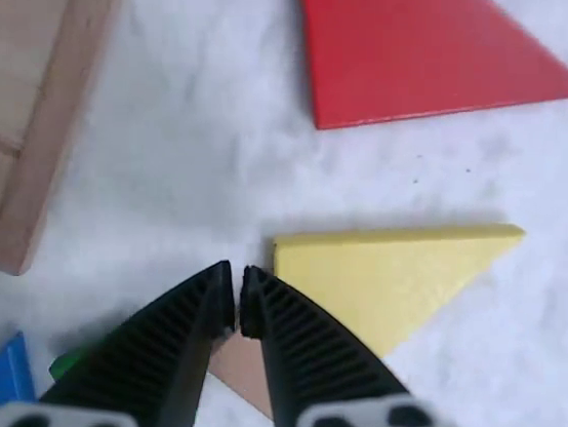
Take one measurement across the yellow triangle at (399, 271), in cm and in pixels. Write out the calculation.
Physical size: about 3.3 cm
Opposite edges: (398, 230), (403, 341)
Size in the image = sqrt((403 - 398)^2 + (341 - 230)^2) = 111 px
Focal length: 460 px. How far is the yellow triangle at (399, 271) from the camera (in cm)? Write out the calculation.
Distance = focal length * physical size / size in the image = 460 * 3.3 / 111 = 13.7 cm
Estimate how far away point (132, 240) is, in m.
0.136
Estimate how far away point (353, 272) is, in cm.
12.8
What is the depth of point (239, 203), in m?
0.132
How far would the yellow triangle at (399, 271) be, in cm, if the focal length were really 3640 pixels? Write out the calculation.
Distance = focal length * physical size / size in the image = 3640 * 3.3 / 111 = 108.2 cm
